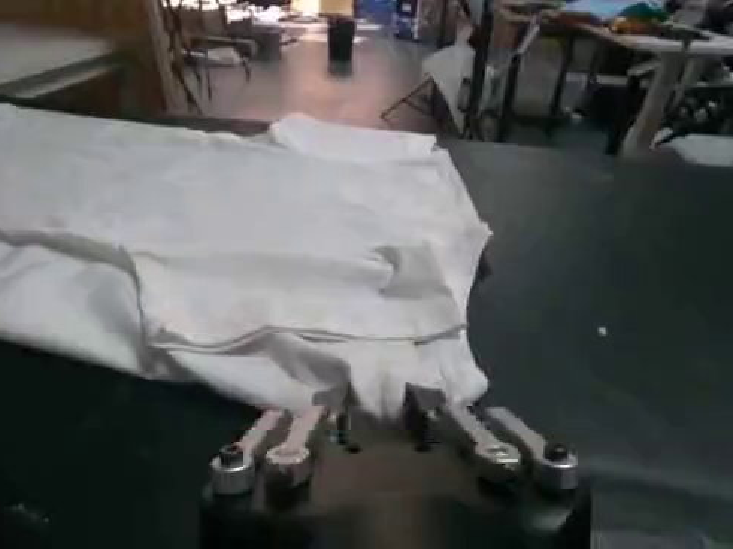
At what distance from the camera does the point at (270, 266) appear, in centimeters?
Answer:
32.4 cm
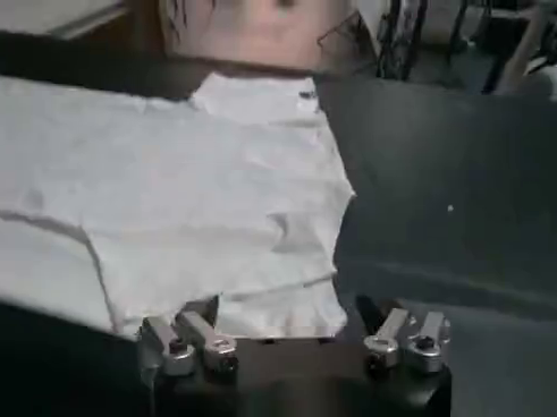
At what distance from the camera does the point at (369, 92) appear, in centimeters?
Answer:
61.8 cm
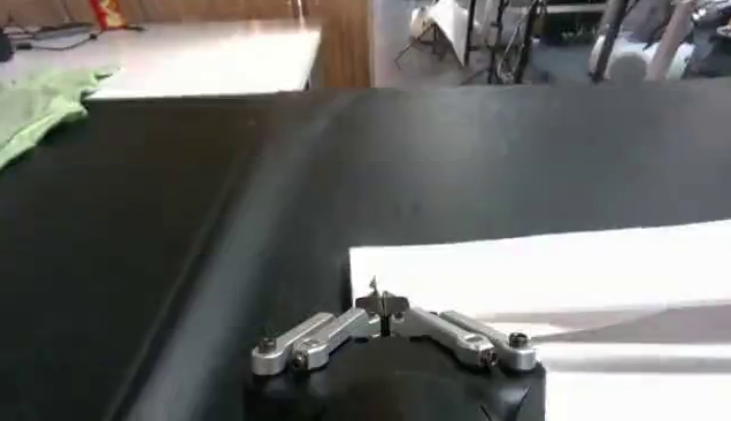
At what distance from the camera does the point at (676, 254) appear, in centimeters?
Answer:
26.8 cm
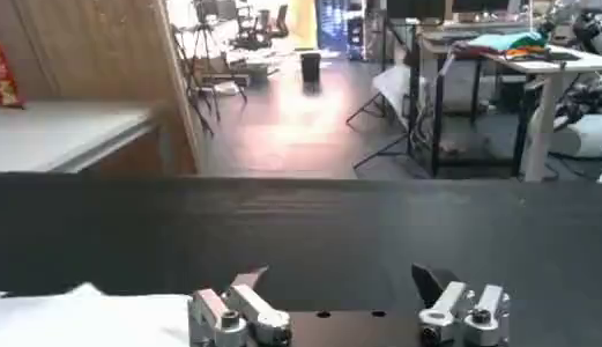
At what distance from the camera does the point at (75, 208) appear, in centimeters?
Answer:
62.5 cm
